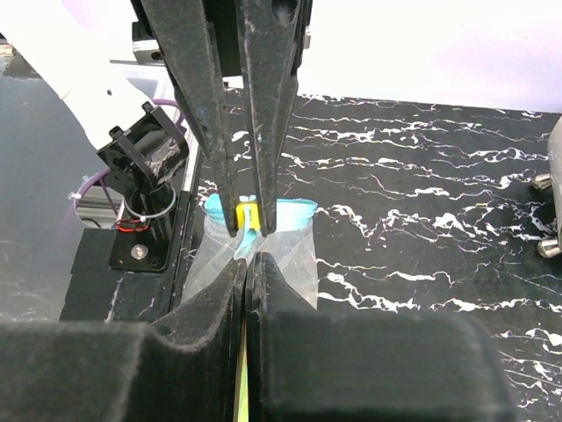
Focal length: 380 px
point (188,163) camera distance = 55.3 cm
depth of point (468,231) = 53.6 cm
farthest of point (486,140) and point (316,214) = Point (486,140)
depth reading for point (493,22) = 61.0 cm
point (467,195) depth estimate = 57.4 cm
